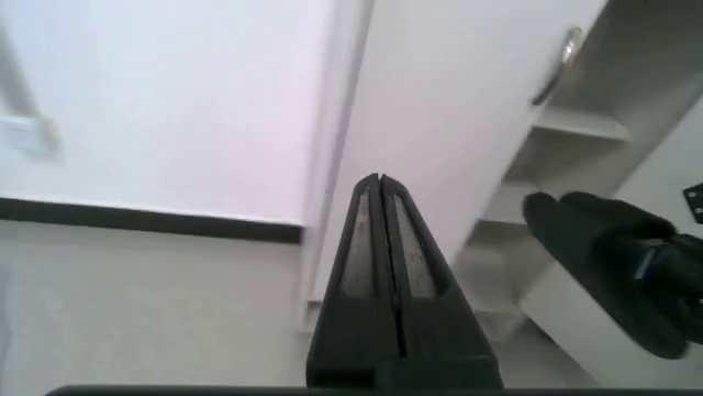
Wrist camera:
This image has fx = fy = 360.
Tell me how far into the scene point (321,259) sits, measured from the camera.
69.9 cm.
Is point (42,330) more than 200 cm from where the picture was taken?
No.
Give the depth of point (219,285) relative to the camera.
93.1 cm.
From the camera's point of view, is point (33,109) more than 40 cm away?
Yes.
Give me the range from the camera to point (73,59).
70.6 cm.
